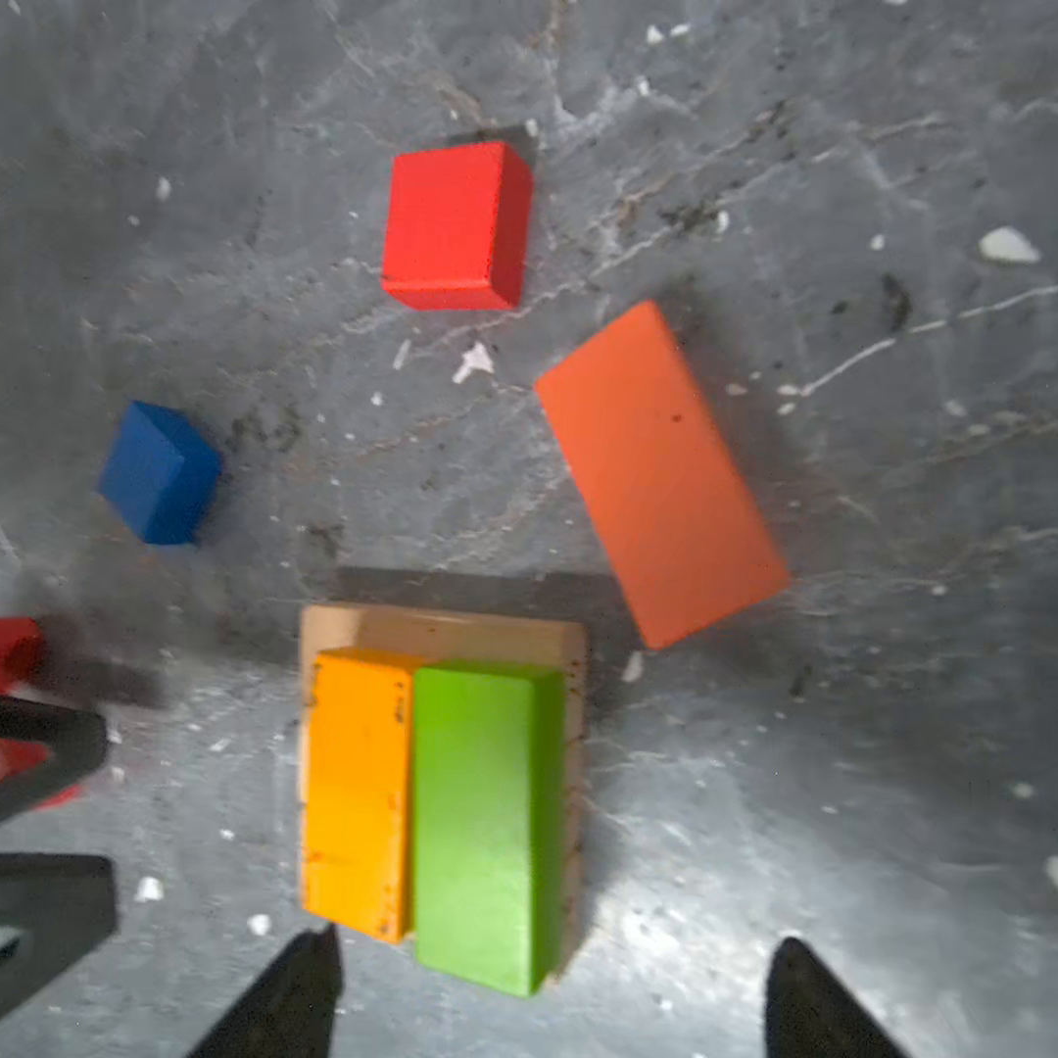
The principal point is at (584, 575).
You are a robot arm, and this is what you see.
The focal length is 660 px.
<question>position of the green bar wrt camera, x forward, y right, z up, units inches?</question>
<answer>(5.2, -0.5, -0.9)</answer>
